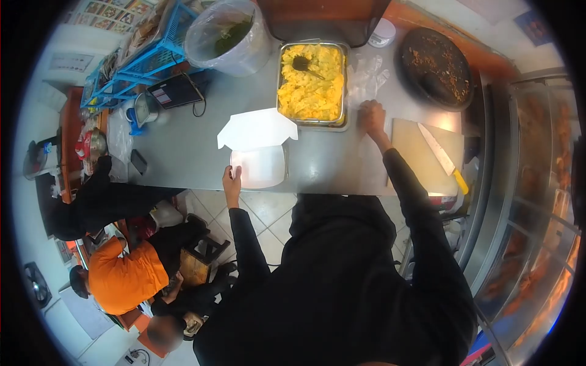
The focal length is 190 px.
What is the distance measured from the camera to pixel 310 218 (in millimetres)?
462

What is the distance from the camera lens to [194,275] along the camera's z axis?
4.173ft

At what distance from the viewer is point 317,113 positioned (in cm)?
56.7

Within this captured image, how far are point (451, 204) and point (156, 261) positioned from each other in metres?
2.12

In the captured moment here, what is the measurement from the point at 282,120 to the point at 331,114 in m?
0.16

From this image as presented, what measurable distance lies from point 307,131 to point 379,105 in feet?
0.83

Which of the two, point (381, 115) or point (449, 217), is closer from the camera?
point (381, 115)

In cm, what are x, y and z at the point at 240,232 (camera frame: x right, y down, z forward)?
(-17.1, 14.3, 51.6)

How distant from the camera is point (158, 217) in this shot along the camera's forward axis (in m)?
1.26

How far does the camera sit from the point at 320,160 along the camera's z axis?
639 millimetres

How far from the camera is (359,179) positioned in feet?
2.11

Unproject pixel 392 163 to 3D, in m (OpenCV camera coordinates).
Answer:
(0.241, -0.053, 0.446)

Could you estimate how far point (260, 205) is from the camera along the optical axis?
1567mm

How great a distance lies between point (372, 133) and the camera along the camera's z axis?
512mm

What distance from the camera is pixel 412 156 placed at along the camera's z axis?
581 mm

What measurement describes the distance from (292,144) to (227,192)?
0.27 metres

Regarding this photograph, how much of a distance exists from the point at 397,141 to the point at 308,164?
1.083ft

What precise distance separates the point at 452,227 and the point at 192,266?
7.020 feet

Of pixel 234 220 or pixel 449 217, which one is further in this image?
pixel 449 217

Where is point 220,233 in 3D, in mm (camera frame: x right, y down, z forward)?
(-737, 461, 1590)
